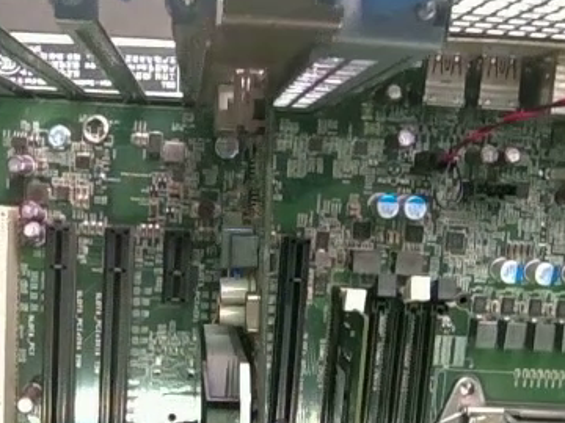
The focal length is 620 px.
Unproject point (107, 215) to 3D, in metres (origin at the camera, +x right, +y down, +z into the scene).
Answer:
(-0.062, 0.001, 0.212)

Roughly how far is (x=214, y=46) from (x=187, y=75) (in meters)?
0.041

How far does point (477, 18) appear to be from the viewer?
0.172m

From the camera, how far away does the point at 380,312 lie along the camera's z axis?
0.221 m

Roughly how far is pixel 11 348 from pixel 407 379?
0.142m

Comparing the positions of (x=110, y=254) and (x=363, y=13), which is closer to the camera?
(x=363, y=13)

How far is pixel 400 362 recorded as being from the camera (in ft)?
0.745

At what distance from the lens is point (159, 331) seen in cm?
21.6

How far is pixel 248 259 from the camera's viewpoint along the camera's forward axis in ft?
0.689

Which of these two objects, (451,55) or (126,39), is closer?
(126,39)

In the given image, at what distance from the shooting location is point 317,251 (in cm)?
22.3

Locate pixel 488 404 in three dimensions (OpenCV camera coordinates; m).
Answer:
(0.075, 0.071, 0.233)

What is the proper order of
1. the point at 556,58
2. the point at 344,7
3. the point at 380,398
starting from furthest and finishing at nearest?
the point at 380,398 > the point at 556,58 > the point at 344,7

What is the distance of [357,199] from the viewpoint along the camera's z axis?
8.82 inches

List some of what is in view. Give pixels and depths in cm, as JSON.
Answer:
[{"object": "pale metal bracket", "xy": [245, 32], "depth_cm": 11.4}, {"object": "green motherboard", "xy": [140, 180], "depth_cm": 21.4}]

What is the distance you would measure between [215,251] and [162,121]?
0.049 m

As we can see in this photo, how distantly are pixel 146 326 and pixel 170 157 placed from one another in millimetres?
61

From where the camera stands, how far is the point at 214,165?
217mm
